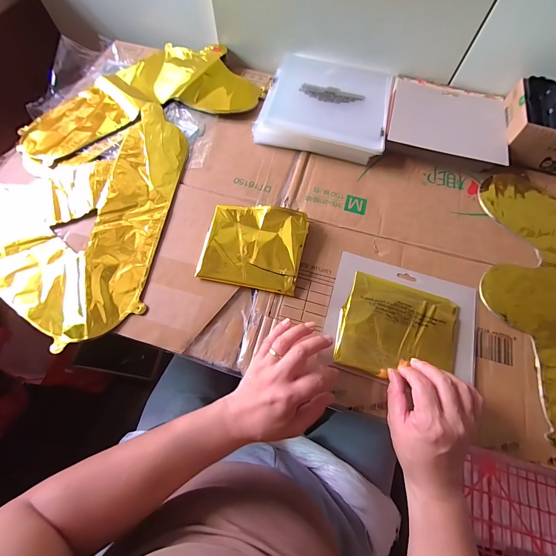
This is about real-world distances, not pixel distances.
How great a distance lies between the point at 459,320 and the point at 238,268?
31.3 centimetres

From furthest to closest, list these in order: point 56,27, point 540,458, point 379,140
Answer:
point 56,27
point 379,140
point 540,458

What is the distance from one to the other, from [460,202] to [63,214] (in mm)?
639

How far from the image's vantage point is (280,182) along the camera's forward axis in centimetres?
48.0

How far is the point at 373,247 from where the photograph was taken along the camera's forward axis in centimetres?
42.8

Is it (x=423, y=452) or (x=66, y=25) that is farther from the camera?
(x=66, y=25)

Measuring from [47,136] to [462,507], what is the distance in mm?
785

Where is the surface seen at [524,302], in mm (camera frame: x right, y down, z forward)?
(345, 35, 396)

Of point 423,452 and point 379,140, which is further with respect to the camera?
point 379,140

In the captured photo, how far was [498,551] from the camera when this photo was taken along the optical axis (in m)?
0.61

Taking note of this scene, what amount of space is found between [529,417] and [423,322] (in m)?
0.17

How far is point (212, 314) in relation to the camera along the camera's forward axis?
386 mm

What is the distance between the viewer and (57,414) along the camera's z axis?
51.42 inches

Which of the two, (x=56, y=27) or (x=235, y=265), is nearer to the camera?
(x=235, y=265)

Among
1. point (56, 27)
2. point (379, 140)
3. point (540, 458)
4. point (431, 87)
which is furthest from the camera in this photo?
point (56, 27)

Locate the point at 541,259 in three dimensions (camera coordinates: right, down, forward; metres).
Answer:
(0.395, -0.028, 0.423)

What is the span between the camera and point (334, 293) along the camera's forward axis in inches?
15.61

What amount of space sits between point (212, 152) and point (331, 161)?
21.3cm

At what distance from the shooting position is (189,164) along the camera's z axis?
0.49 meters

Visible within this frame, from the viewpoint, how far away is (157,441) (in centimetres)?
29.0

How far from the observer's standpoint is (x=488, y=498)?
658mm

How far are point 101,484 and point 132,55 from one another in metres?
0.78

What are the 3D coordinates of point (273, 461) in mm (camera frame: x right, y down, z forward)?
(-7, 275, 422)
